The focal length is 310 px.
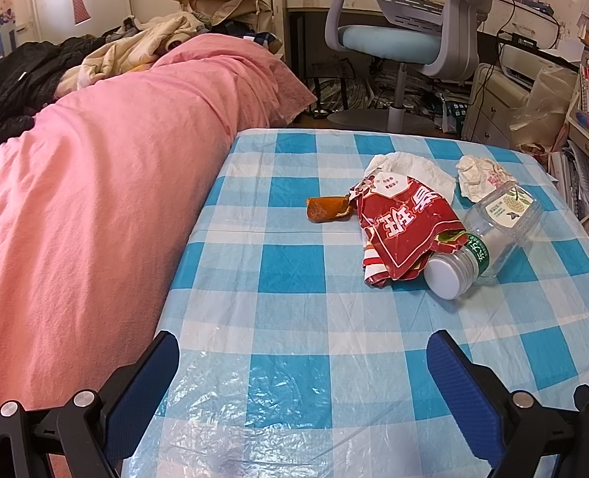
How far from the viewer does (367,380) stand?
19.2 cm

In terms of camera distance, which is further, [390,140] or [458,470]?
[390,140]

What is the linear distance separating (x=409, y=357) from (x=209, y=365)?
14.5 cm

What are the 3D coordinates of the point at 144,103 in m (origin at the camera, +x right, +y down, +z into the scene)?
(-0.246, -0.222, 0.428)

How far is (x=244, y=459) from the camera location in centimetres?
15.4

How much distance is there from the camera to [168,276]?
0.26 m

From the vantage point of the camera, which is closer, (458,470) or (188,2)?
(458,470)

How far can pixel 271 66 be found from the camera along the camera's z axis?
675 millimetres

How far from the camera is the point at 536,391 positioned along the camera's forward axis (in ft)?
0.54

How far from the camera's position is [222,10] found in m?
0.84

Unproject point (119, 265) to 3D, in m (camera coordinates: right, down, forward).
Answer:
(-0.148, 0.021, 0.230)

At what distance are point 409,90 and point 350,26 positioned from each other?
86.6 cm

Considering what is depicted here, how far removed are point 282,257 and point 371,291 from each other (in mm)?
83

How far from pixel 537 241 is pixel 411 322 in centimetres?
20.8

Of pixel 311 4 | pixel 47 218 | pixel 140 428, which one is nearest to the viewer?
pixel 140 428

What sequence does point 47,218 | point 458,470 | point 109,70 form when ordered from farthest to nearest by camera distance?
point 109,70
point 47,218
point 458,470

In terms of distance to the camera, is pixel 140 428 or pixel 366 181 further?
pixel 366 181

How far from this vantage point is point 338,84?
1.37 meters

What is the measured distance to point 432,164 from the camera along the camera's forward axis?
348 millimetres

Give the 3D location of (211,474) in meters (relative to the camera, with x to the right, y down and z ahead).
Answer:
(-0.052, 0.144, 0.145)

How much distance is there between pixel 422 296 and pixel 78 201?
0.34 m

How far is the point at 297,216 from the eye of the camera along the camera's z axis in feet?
1.03

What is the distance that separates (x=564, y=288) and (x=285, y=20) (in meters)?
1.20
